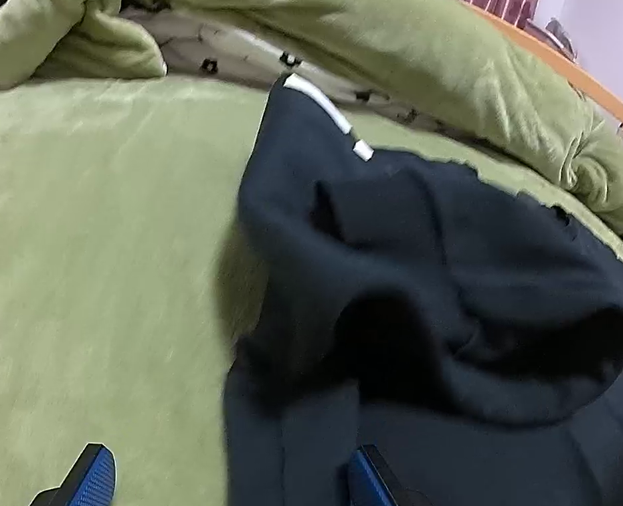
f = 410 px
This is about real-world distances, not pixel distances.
Query: From pixel (49, 423), how far is pixel (518, 249)?
Result: 22 centimetres
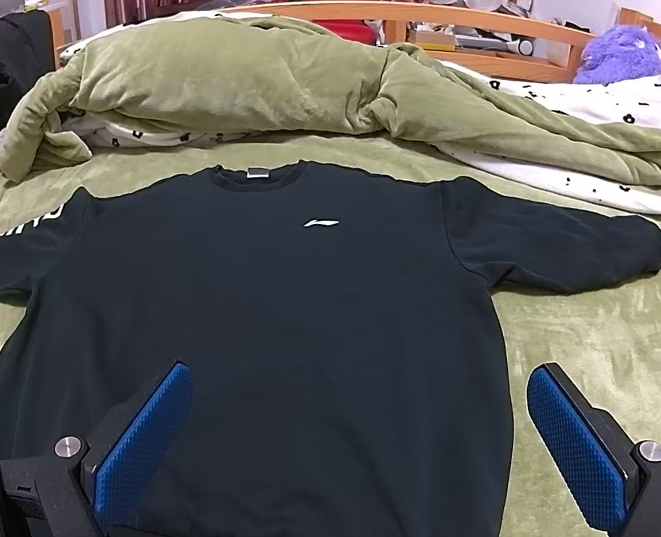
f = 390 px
Query: From pixel (388, 150), how far is pixel (521, 53)?
Result: 171 centimetres
